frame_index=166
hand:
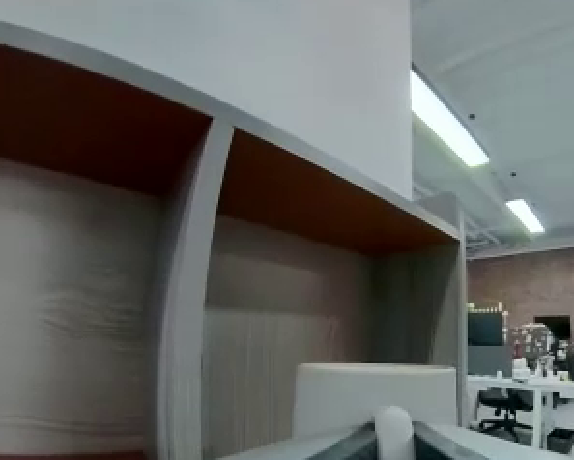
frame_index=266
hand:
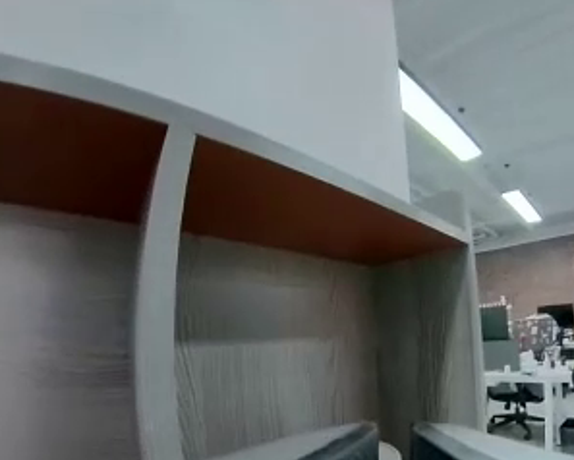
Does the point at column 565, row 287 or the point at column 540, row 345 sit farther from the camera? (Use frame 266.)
point at column 565, row 287
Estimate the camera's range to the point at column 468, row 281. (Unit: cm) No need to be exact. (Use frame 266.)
23
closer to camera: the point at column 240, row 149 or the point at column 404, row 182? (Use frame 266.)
point at column 240, row 149
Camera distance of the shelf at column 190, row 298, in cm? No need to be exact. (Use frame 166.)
12
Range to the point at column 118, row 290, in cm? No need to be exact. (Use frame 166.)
22
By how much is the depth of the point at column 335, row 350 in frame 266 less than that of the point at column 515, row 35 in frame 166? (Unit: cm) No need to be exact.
101
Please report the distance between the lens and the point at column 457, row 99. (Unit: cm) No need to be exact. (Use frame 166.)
195
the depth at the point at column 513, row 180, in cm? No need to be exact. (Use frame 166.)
269
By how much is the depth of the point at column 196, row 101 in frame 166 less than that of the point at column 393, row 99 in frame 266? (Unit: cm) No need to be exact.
34
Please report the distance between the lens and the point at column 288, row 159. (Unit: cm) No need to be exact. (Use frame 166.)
18
